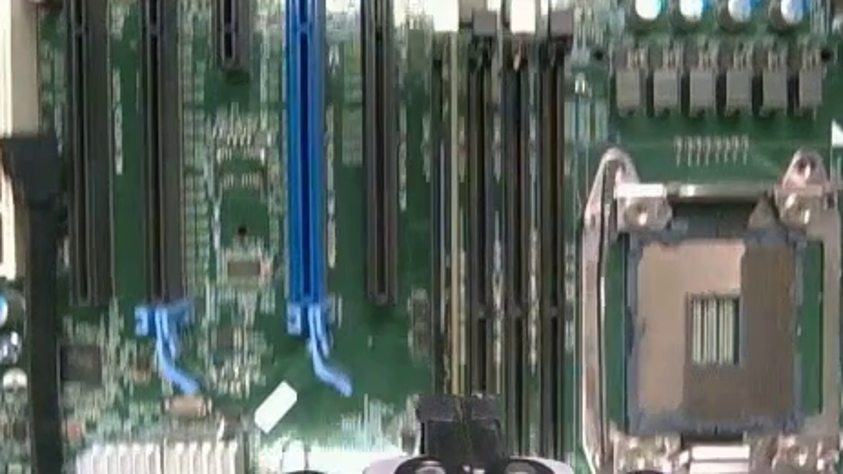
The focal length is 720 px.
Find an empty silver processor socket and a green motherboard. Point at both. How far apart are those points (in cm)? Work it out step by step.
Empty silver processor socket: pixel (716, 316), depth ≈ 20.6 cm
Green motherboard: pixel (246, 190), depth ≈ 20.4 cm
Gap across the image ≈ 14.0 cm
Depth gap = 20.6 - 20.4 = 0.2 cm
Distance = √(gap across the image² + depth gap²) = √(14.0² + 0.2²) = 14.0 cm
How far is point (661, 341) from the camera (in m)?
0.21
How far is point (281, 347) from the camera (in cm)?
20.6
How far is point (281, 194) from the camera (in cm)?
20.5
